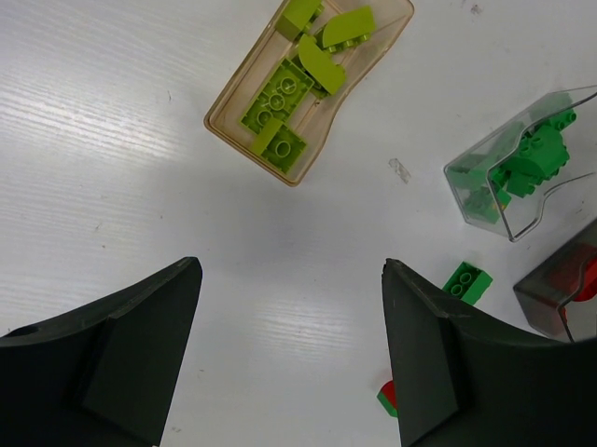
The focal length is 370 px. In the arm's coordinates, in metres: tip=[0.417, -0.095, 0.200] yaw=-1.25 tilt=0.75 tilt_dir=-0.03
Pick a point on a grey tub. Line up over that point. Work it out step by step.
Grey tub: at (550, 288)
Spot straight below the gripper: (228, 208)
Error right in the image ≈ 0.350 m
Error up in the image ≈ -0.098 m
Image right, in the arm's axes = (cos(yaw), sin(yaw)) = (cos(-1.25), sin(-1.25)) = (0.315, -0.949)
Image up, in the arm's axes = (-sin(yaw), cos(yaw)) = (0.949, 0.315)
Move = error right * image right + error up * image up = 0.350 * (0.315, -0.949) + (-0.098) * (0.949, 0.315) = (0.017, -0.363) m
New position = tip + move = (0.417, -0.095) + (0.017, -0.363) = (0.434, -0.458) m
Length of the move = sqrt(0.017^2 + (-0.363)^2) = 0.363 m
Lined up to begin with (within 0.02 m)? 0.363 >= 0.02, so no
